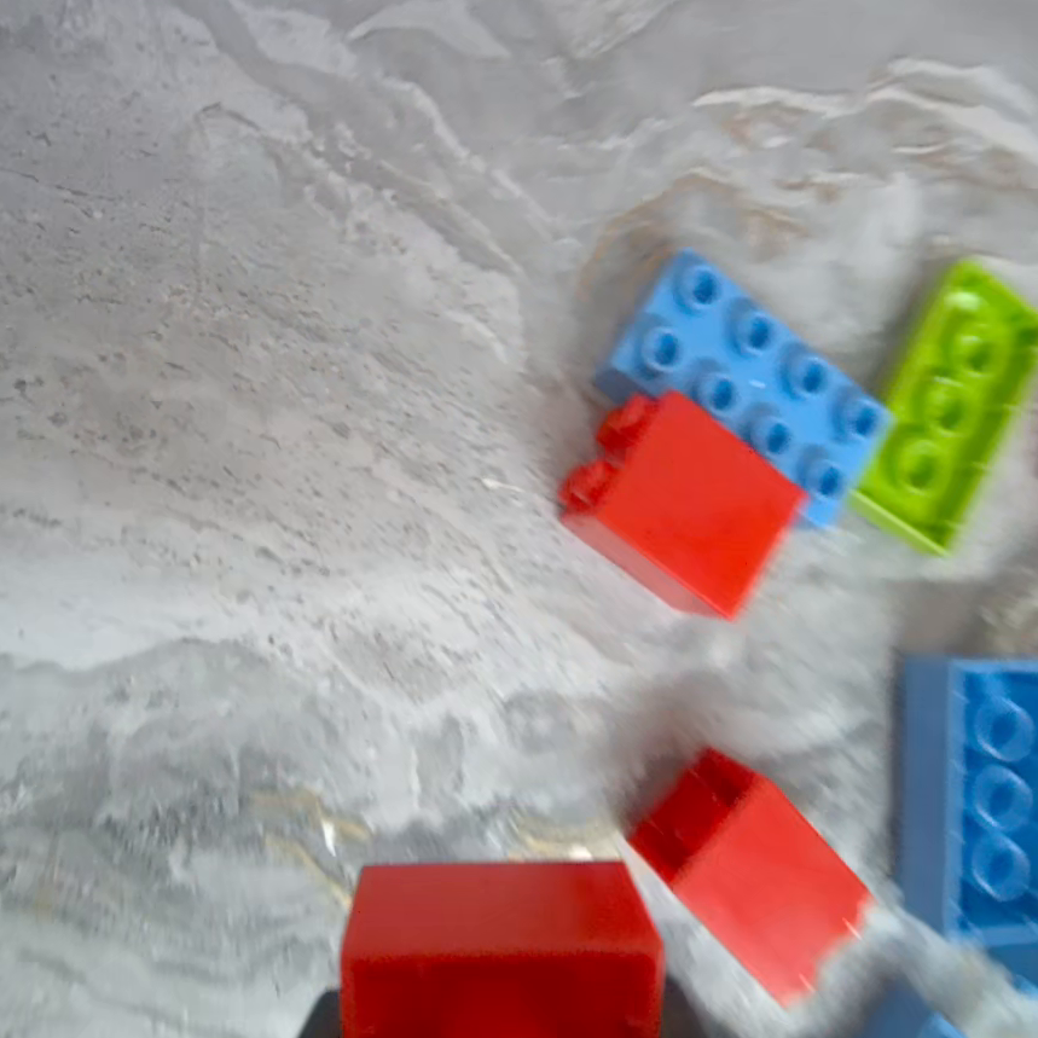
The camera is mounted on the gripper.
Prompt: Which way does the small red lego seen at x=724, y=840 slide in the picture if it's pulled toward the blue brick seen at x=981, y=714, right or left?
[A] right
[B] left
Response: [A]

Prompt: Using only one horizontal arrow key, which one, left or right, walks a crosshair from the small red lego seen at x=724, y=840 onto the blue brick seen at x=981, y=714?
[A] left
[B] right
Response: [B]

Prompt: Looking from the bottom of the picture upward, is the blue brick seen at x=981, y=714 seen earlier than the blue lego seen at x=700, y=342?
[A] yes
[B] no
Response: [A]

